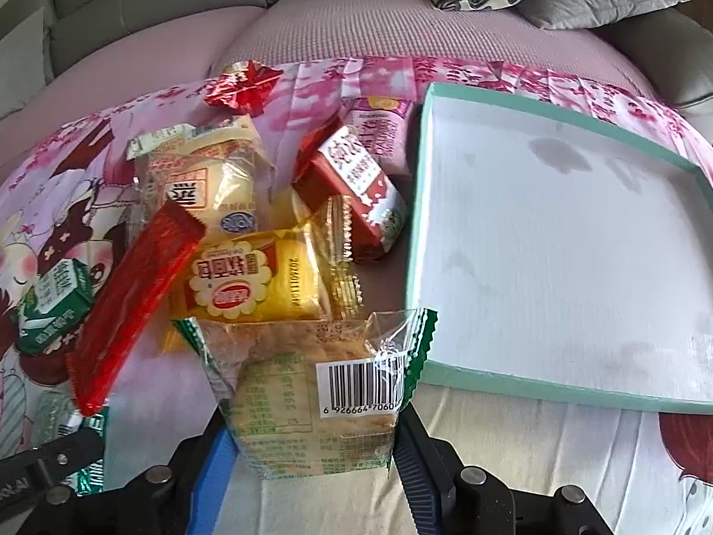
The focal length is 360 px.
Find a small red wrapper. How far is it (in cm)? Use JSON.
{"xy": [162, 249], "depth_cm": 15.9}
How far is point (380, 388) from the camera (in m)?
0.09
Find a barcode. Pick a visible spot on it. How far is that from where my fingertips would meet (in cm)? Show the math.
Where the fingertips would meet: at (314, 411), depth ≈ 12.9 cm
Barcode: at (370, 384), depth ≈ 9.4 cm
Ahead = object depth − fingertip depth = 9.4 − 12.9 = -3.5 cm
Right of the fingertips ≈ 1.5 cm
Down from the fingertips ≈ -1.7 cm
Distance = √(ahead² + right² + down²) = √((-3.5)² + 1.5² + (-1.7)²) = 4.2 cm
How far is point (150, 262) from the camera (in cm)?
16.0
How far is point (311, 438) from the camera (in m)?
0.10
